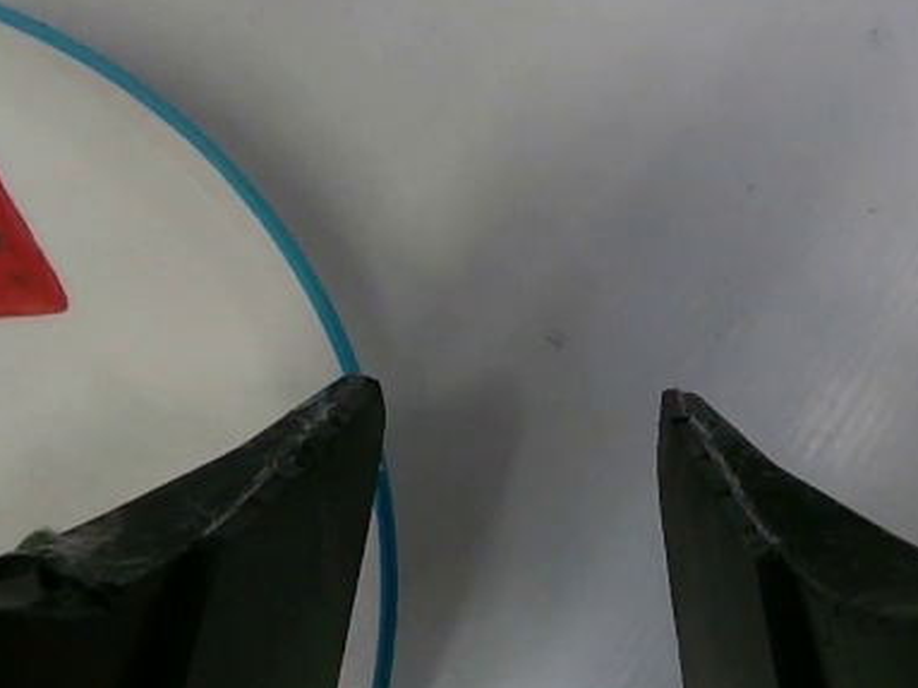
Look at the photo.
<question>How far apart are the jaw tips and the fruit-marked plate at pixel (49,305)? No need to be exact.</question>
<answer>8 centimetres.</answer>
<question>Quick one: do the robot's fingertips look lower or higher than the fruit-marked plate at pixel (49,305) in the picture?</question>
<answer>Lower.</answer>
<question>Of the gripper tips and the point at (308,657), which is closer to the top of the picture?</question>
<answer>The gripper tips.</answer>
